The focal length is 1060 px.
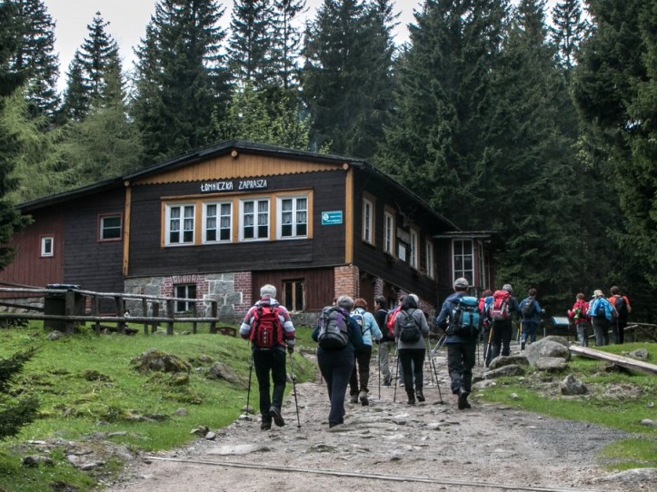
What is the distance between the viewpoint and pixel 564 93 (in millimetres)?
63182

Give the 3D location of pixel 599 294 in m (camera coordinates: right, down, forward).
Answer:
(6.84, 1.23, 26.61)

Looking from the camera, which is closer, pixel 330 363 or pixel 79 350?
pixel 330 363

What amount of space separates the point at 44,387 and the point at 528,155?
40728 millimetres

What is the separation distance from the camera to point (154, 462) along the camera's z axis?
1255 cm

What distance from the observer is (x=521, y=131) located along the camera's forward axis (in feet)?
179

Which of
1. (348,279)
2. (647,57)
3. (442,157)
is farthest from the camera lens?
(442,157)

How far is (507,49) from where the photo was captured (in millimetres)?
62138

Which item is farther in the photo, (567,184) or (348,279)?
(567,184)

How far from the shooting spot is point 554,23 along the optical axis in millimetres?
71431

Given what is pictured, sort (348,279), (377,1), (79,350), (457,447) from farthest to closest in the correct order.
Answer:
1. (377,1)
2. (348,279)
3. (79,350)
4. (457,447)

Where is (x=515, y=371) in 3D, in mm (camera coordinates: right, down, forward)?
(3756, 2526, 21190)

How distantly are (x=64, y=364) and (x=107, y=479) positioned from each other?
732 centimetres

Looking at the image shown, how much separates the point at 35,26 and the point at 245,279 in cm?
4170

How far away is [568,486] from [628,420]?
16.9 feet

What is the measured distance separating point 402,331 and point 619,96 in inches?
752

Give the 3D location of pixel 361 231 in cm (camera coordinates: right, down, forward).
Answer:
(112, -51, 3630)

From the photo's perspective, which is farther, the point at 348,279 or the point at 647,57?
the point at 348,279

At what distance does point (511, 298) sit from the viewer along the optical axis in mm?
23851

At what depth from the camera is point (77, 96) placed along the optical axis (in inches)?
2862

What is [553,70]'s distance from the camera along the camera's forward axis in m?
65.2

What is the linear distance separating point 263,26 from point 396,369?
183 feet

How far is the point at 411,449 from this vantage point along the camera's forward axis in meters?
13.3
